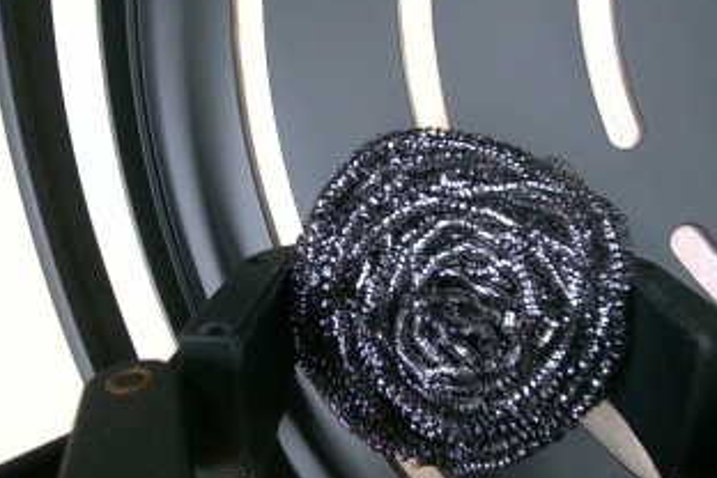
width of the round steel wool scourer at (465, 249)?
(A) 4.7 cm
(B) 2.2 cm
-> (A) 4.7 cm
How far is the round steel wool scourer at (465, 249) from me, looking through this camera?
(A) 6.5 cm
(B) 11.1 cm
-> (A) 6.5 cm
